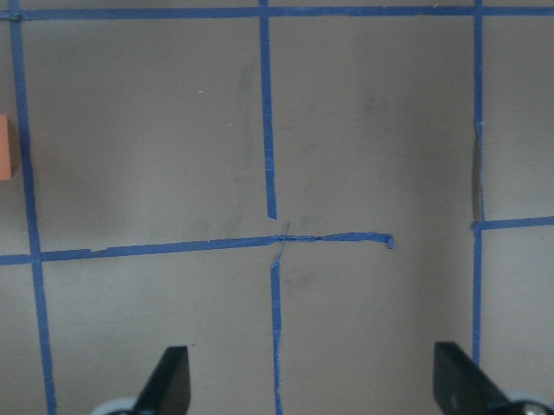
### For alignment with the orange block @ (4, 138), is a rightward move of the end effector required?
No.

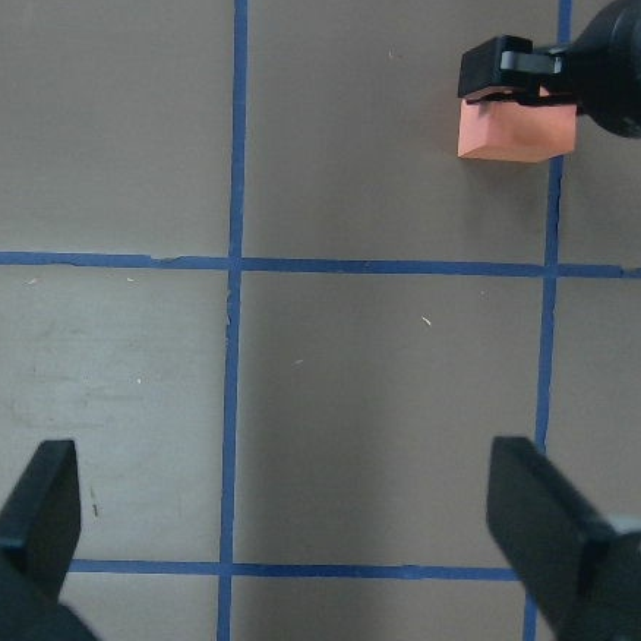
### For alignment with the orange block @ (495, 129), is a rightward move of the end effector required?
Yes.

